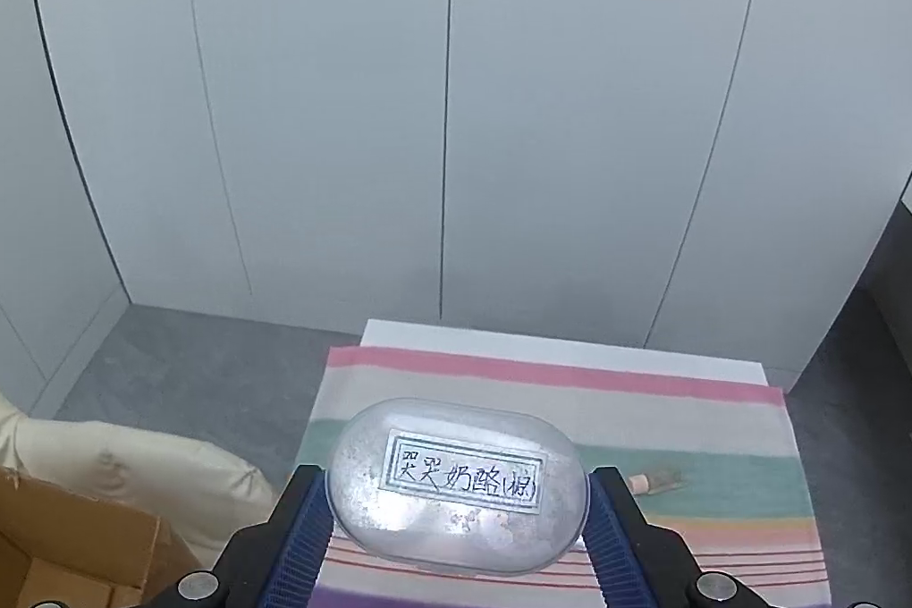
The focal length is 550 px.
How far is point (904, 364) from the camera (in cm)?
132.2
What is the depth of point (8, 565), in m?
0.429
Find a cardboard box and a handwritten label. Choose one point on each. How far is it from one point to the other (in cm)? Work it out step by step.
Cardboard box: at (46, 533), depth ~ 39.6 cm
Handwritten label: at (464, 472), depth ~ 11.9 cm
Offset in the image plane ~ 41.8 cm
Depth offset = 39.6 - 11.9 = 27.7 cm
Total distance = sqrt(offset in the image plane**2 + depth offset**2) = sqrt(41.8**2 + 27.7**2) = 50.1 cm
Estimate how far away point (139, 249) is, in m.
1.229
